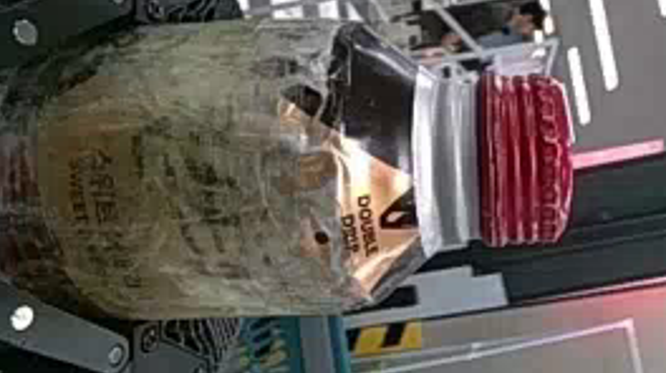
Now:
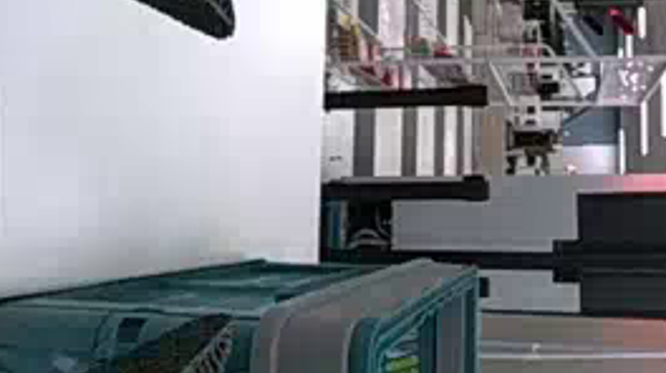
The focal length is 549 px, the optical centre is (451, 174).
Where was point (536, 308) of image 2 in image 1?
[466, 308]
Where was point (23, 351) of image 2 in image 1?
out of view
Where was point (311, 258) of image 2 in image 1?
hidden
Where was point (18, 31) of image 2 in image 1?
out of view
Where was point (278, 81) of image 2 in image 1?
hidden
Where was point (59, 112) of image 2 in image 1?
out of view
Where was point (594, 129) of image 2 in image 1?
hidden
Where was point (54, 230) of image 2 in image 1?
out of view
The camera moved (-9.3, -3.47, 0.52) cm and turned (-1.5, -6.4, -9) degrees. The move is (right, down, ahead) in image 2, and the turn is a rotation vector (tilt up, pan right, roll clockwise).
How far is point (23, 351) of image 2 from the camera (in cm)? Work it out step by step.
Same point in image 1: out of view, so can't triangulate
Depth ≈ 29.2 cm
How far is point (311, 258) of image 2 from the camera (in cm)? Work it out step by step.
Same point in image 1: hidden, so can't triangulate
Depth ≈ 74.4 cm
